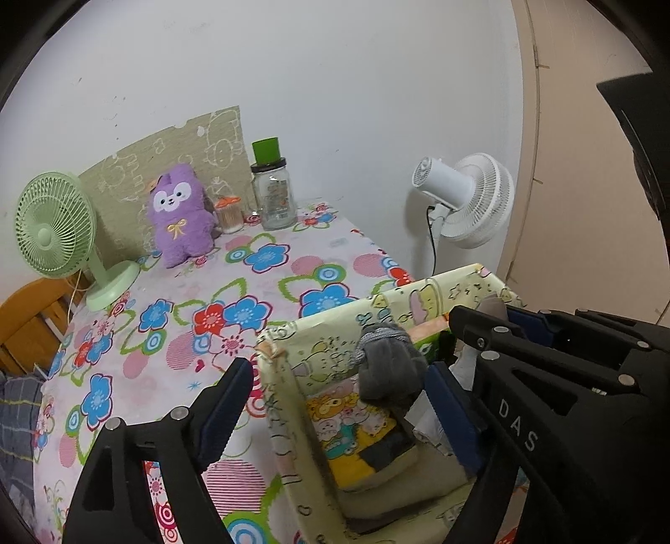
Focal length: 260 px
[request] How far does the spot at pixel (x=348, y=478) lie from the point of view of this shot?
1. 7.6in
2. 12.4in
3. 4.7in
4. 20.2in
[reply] 3
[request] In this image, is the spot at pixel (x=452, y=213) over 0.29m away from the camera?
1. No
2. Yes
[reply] 2
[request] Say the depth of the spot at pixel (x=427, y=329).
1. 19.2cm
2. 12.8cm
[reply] 1
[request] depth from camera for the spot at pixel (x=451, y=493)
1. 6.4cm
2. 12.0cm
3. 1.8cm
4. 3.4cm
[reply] 2
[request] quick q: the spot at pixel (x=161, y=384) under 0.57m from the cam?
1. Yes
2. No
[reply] 1
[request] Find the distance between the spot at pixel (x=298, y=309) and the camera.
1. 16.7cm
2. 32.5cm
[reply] 2
